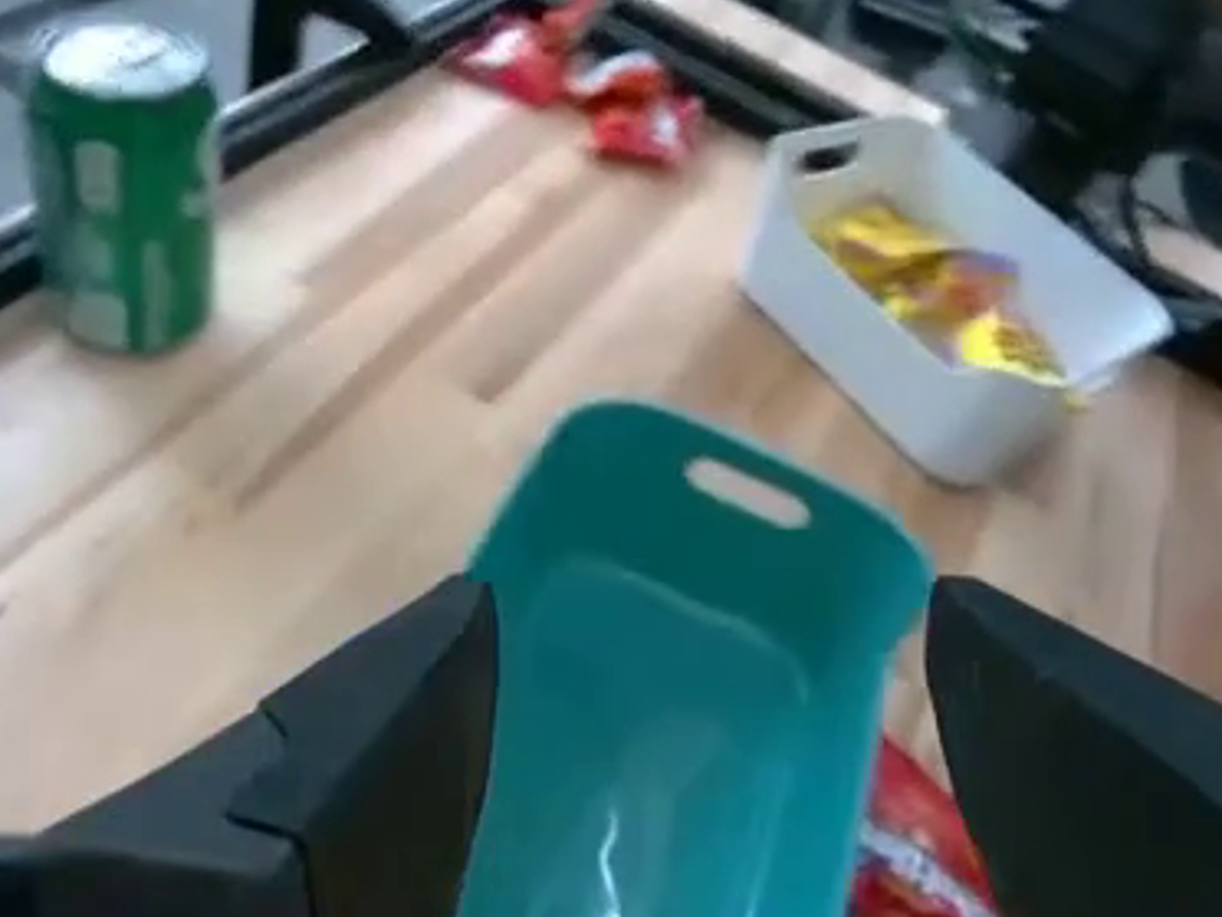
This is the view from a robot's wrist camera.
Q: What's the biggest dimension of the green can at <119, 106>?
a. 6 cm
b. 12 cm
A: b
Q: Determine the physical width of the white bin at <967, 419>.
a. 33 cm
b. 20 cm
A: b
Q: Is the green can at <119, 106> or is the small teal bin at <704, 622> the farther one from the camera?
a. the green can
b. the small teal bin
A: b
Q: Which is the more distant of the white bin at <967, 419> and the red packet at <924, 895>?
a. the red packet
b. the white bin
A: b
